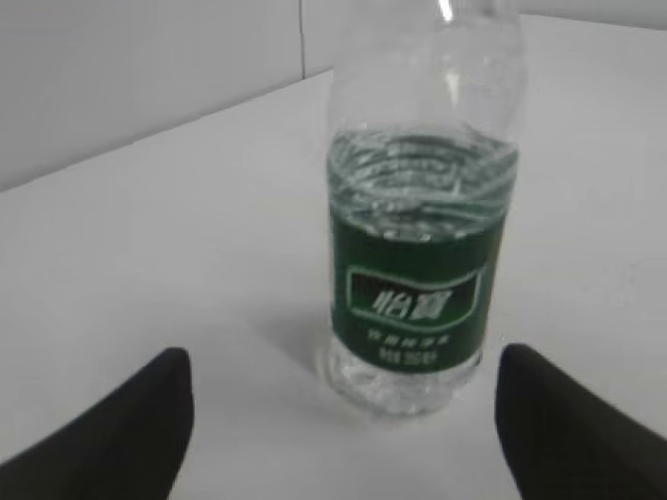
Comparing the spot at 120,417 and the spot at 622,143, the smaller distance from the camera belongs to the spot at 120,417.
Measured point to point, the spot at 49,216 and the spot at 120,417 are 10.5in apart.
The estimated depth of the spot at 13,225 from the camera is 12.0in.
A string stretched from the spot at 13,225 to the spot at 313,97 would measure 10.5in.
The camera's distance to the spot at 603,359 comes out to 8.4in.
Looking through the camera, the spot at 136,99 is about 16.0in away.
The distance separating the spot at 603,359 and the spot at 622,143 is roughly 8.9in.
